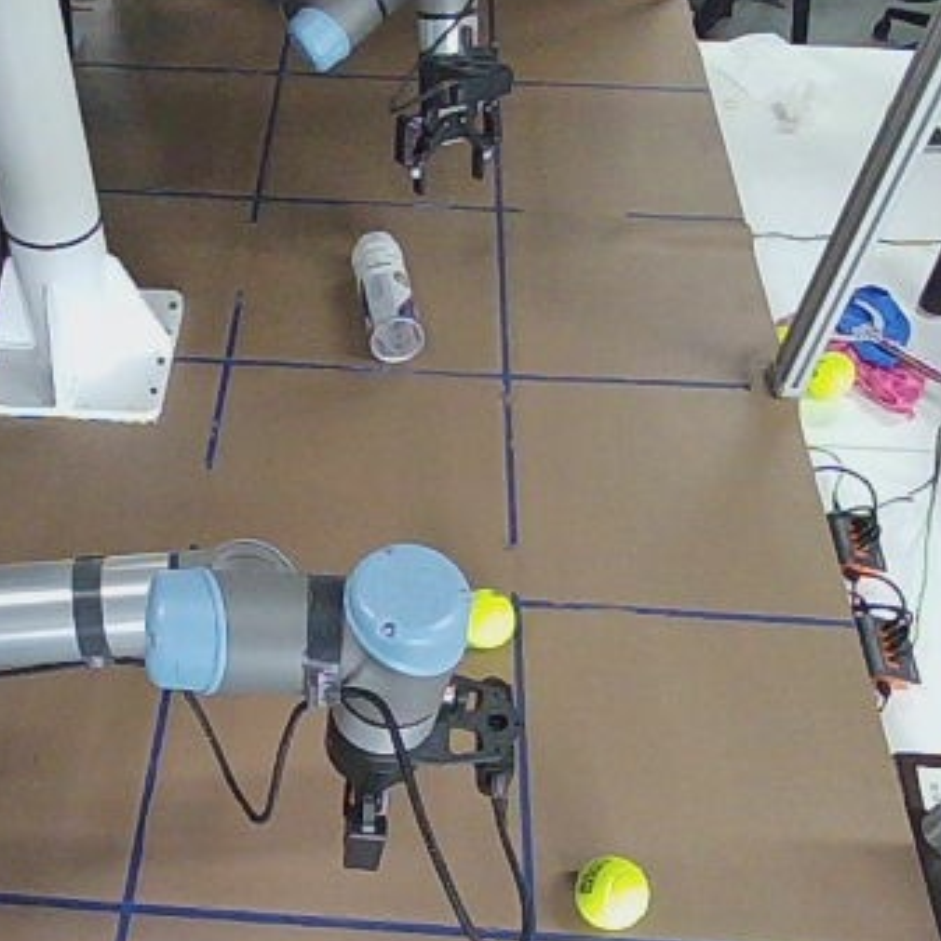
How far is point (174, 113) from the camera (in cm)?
185.8
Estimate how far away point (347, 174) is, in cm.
175.1
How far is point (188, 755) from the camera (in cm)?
111.5
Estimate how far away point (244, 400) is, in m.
1.43
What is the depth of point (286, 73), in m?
1.94
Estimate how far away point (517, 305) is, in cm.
155.2
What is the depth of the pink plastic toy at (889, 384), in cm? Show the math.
Endpoints: (858, 369), (920, 400)
Physical size ≈ 10.4 cm
Size in the image = √((920 − 858)² + (400 − 369)²) = 69 px
Focal length ≈ 1030 px
Depth = focal length × physical size ÷ size in the image = 1030 × 10.4 ÷ 69 = 155.2 cm
